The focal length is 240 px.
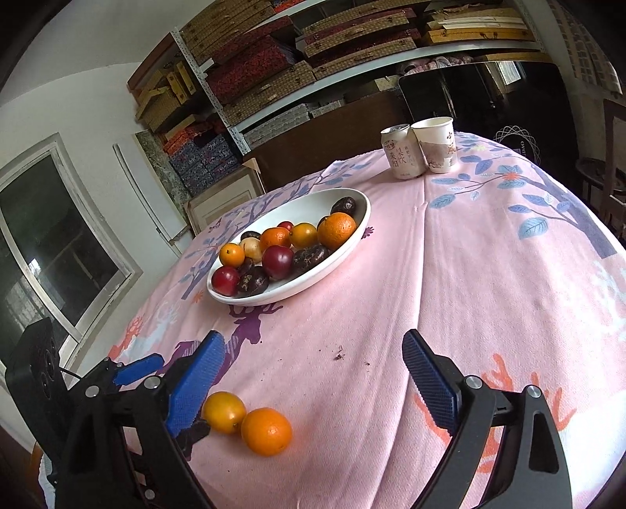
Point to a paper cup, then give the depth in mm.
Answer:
(434, 145), 301 mm

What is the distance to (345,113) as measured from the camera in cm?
97.8

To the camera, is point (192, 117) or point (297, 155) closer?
point (297, 155)

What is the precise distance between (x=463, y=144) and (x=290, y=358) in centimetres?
48.0

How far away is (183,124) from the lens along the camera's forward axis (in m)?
1.266

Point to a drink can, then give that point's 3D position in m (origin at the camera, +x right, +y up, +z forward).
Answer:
(402,154), at (0.143, 0.183, 0.343)

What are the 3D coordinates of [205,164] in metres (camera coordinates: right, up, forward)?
(-0.727, 0.684, 1.389)

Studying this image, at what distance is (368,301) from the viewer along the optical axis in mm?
215

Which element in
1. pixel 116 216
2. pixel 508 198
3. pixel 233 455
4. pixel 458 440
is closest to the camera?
pixel 458 440

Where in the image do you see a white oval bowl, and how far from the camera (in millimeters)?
(273, 299), 241 millimeters

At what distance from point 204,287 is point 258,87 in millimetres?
1100

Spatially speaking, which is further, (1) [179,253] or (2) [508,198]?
(1) [179,253]

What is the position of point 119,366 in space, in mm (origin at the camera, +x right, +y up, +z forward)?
(-191, -97, 163)

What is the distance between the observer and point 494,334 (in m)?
0.127

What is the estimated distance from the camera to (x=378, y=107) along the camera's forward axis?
2.996ft

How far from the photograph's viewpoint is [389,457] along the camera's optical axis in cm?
10.3

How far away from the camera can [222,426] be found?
144 millimetres

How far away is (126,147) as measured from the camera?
3.481 ft

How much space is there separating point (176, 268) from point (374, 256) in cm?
52.9

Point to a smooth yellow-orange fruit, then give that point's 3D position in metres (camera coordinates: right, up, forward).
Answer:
(224, 412), at (-0.068, -0.110, 0.150)

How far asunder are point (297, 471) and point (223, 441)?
78 millimetres

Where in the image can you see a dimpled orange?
[267,430]
